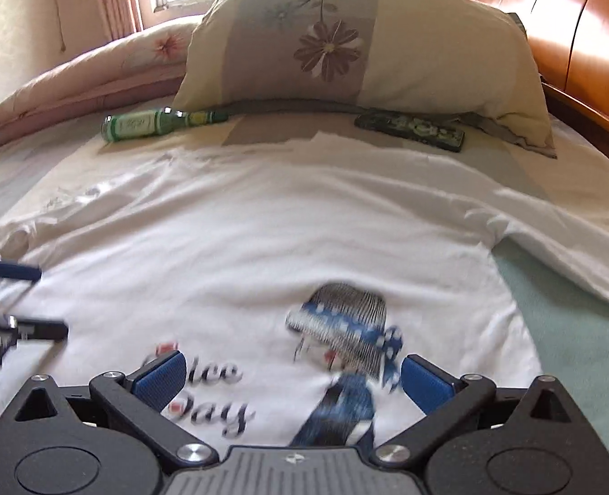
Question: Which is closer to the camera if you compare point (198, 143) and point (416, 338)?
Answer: point (416, 338)

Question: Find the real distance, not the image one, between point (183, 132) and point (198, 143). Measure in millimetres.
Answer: 84

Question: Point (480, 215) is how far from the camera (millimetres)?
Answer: 256

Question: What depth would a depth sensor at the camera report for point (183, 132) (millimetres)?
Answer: 513

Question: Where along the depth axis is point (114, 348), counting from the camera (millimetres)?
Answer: 190

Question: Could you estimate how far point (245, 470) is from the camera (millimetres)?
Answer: 48

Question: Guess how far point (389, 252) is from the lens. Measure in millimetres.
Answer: 246

